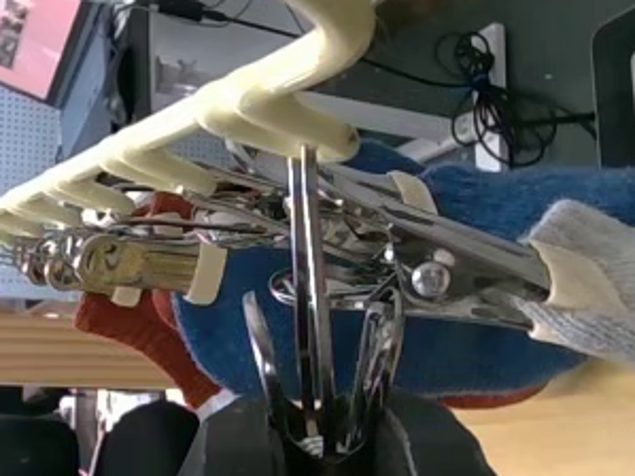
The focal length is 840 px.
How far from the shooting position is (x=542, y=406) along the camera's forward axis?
36.6 cm

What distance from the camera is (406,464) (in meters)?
0.08

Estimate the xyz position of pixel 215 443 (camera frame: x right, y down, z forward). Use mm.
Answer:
(-10, 20, 79)

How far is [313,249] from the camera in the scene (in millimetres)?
93

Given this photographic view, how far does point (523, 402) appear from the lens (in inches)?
14.69

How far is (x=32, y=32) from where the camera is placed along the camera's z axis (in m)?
1.35

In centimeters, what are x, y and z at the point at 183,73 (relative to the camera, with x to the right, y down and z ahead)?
(-18.9, -22.8, 118.2)

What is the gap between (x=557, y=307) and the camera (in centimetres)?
10.8

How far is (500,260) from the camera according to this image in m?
0.11

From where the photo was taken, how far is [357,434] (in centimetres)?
9.0

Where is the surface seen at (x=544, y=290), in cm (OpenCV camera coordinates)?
(2.9, 0.7, 10.9)

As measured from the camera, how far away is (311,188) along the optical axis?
0.306ft
